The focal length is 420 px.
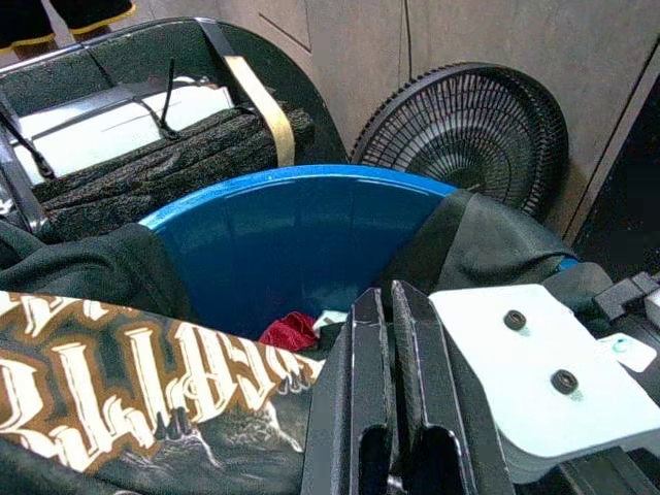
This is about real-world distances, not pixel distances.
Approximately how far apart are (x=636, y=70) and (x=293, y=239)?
1.527ft

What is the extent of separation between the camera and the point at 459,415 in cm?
6.9

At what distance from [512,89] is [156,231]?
18.57 inches

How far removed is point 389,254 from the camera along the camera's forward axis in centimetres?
32.5

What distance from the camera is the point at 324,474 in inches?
2.50

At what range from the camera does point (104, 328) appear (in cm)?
18.5

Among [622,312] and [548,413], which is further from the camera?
[622,312]

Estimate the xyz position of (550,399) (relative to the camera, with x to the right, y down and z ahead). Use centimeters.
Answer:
(5.0, 3.6, 9.7)

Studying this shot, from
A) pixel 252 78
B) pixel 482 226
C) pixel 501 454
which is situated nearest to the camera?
pixel 501 454

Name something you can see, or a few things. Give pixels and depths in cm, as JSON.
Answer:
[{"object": "dark green garment", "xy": [486, 243], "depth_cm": 25.5}, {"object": "small red cloth", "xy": [290, 330], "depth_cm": 35.2}]

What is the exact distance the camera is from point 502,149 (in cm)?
58.6

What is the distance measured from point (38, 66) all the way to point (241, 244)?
19.0cm

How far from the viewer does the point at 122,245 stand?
0.760ft

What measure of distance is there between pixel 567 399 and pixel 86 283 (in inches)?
8.65

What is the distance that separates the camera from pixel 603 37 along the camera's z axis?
506mm

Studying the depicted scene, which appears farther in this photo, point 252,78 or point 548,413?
point 252,78

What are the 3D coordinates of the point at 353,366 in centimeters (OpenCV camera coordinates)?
(0.4, 2.3, 8.0)

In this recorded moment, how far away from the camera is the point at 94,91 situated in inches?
12.18
